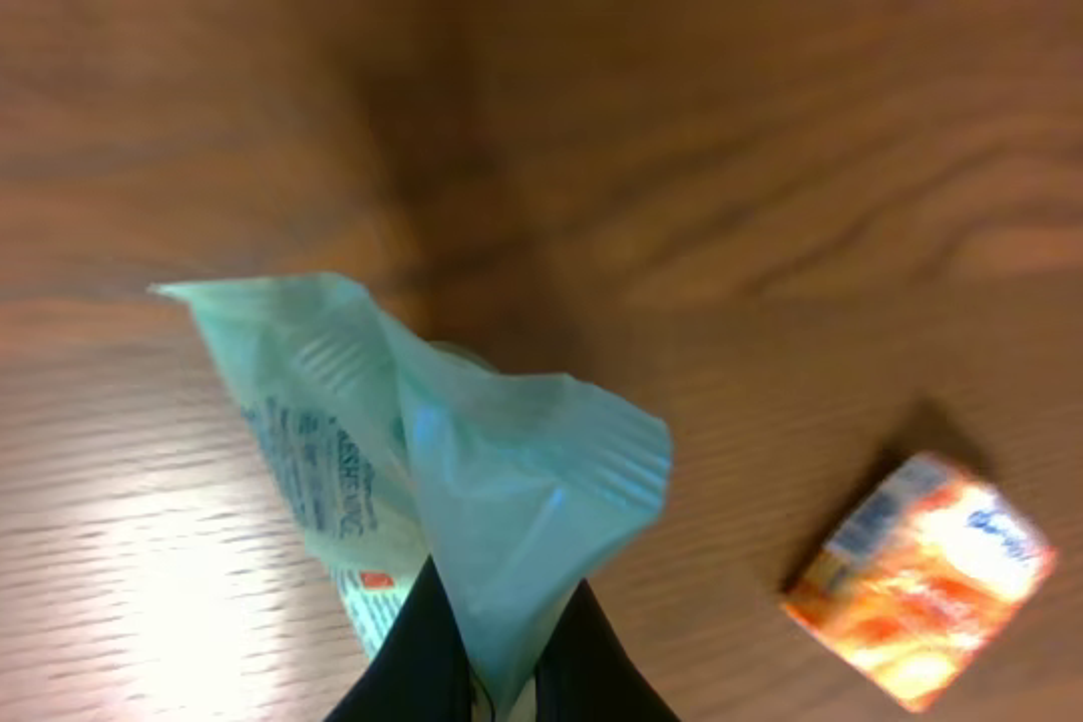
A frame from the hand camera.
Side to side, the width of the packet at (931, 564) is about 7.3 cm.
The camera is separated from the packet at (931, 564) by 21.1 cm.
